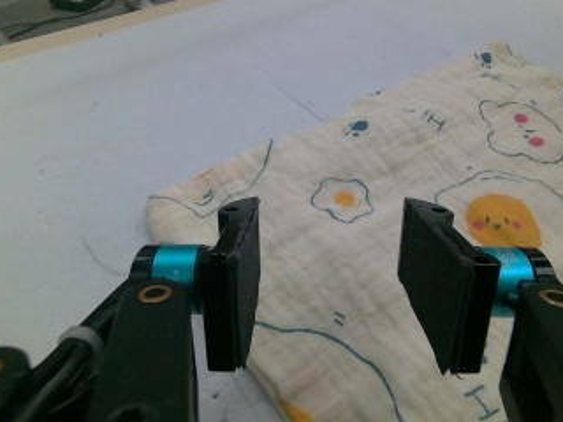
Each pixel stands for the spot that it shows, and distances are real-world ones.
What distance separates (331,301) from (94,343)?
0.106 metres

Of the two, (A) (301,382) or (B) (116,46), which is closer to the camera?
(A) (301,382)

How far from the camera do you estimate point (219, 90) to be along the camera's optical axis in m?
0.255

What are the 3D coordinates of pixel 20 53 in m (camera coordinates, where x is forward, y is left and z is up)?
(0.291, 0.196, 0.118)

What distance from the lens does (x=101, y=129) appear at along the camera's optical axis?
229 millimetres

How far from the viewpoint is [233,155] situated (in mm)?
213

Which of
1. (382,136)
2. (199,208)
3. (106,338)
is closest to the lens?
(106,338)

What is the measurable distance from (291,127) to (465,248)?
0.167 m

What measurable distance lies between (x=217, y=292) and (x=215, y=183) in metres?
0.130

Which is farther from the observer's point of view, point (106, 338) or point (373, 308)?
point (373, 308)

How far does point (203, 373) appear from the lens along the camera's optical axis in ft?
0.454

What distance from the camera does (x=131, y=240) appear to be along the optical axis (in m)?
0.177

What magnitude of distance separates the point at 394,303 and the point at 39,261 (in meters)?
0.154

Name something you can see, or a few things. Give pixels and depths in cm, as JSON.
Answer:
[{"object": "printed cloth", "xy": [465, 203], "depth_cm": 19.0}]

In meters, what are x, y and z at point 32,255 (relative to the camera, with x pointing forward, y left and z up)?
(0.172, 0.110, -0.020)

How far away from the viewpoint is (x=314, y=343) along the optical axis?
145mm

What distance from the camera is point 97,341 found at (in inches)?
2.59

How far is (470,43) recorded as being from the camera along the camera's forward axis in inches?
11.72
